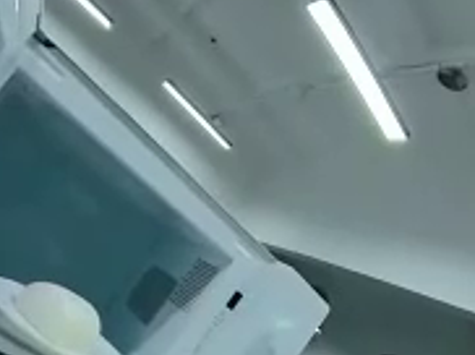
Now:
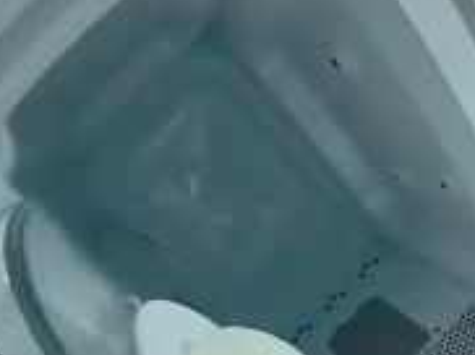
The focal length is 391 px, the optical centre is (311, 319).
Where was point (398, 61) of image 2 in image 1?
[95, 140]
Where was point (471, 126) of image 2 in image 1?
[131, 167]
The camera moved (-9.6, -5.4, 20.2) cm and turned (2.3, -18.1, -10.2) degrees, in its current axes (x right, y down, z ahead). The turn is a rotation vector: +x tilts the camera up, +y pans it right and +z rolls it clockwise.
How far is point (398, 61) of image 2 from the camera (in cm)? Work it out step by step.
Match in image 1: (95, 140)
Lens distortion: too large to triangulate
Depth by eye: about 15.5 cm
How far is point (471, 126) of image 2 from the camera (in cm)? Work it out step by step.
Match in image 1: (131, 167)
Lens distortion: too large to triangulate
Depth by eye: about 15.3 cm
